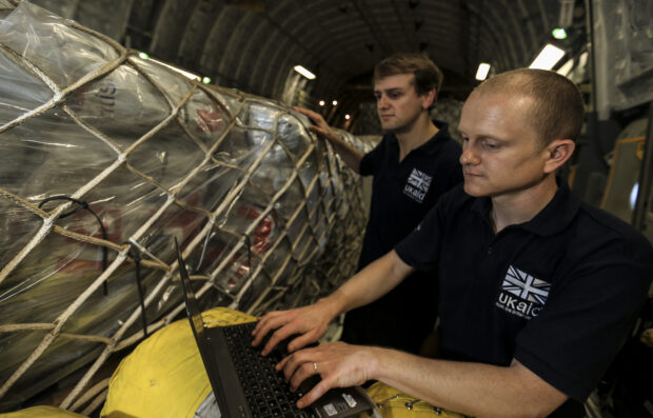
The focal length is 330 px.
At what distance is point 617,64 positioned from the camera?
6.10 feet

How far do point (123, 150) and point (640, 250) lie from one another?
96cm

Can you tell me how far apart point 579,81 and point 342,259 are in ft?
7.50

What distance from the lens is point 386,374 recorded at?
551 mm

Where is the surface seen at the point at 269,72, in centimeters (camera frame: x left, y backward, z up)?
(121, -695, 288)

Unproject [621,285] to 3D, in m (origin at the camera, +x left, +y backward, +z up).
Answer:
(-0.46, -0.51, -0.12)

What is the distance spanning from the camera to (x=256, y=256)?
113 cm

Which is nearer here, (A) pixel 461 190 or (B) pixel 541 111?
(B) pixel 541 111

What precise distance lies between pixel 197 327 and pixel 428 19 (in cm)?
761

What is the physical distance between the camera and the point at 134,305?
0.81 meters

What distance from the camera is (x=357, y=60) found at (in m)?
9.36

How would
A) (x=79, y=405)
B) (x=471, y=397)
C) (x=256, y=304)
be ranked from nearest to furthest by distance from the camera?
(x=471, y=397), (x=79, y=405), (x=256, y=304)

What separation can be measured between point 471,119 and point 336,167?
3.30 feet

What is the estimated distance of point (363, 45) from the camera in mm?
8414

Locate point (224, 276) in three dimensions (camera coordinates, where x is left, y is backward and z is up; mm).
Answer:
(322, -1046, -214)

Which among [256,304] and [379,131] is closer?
[256,304]

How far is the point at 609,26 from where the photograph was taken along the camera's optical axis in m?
1.89

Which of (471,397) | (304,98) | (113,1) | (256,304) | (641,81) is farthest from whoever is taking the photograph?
(304,98)

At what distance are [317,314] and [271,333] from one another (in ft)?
0.36

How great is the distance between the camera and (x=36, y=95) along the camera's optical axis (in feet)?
1.82

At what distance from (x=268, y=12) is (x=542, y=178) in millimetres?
6386

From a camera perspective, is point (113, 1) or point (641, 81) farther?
point (113, 1)

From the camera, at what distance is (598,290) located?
52 centimetres
